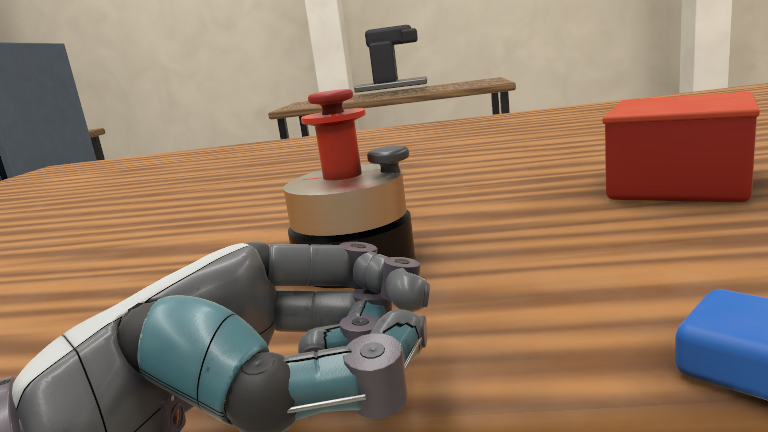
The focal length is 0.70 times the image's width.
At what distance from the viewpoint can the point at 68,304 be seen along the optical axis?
1.604ft

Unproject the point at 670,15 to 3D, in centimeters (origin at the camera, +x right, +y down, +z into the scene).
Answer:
(260.6, -182.4, 496.2)

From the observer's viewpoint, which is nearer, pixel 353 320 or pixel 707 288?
pixel 353 320

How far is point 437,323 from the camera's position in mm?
369

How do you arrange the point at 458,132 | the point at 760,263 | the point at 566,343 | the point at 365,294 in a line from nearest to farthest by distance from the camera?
the point at 365,294, the point at 566,343, the point at 760,263, the point at 458,132

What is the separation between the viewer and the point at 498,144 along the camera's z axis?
3.207ft

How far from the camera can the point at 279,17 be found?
5256 mm

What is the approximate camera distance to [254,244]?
11.35 inches

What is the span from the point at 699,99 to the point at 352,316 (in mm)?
506

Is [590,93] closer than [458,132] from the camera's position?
No

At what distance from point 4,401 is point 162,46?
5.896 metres

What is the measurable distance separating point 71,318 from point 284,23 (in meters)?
5.237

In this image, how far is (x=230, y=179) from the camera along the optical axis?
0.979 metres

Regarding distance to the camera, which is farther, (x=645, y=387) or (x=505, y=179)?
(x=505, y=179)

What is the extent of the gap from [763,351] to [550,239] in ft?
0.817

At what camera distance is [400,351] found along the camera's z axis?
0.205 meters

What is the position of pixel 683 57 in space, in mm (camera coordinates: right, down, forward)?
(2607, -1379, 4748)

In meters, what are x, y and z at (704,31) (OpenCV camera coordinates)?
(2.636, -1.517, 4.486)

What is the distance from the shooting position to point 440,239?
530mm

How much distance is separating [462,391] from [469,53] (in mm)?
5237

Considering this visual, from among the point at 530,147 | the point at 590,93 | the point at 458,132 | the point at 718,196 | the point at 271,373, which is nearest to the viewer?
the point at 271,373

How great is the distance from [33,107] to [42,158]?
199 mm

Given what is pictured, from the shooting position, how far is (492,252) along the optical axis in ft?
1.576
